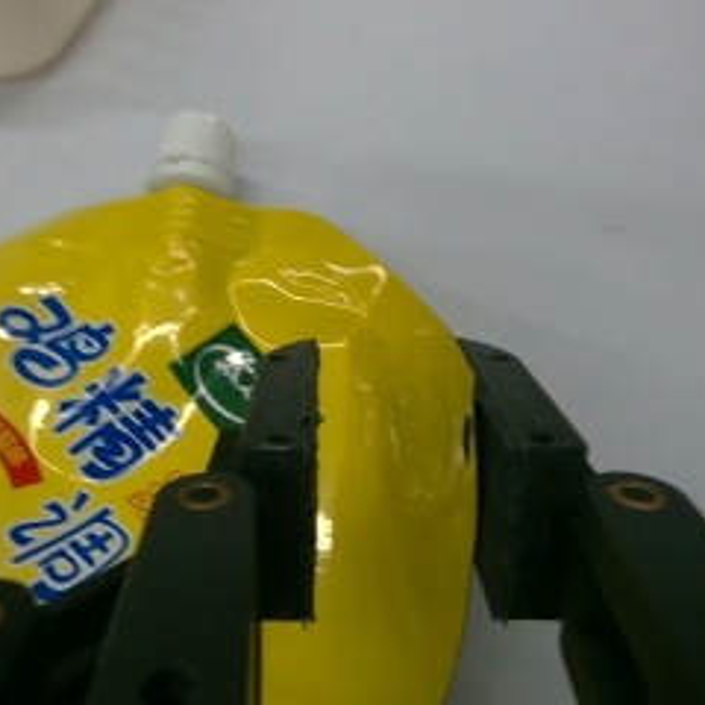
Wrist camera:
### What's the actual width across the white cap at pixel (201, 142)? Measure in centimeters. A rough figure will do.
Approximately 2 cm.

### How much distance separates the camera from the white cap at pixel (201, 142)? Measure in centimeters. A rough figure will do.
Approximately 16 cm.

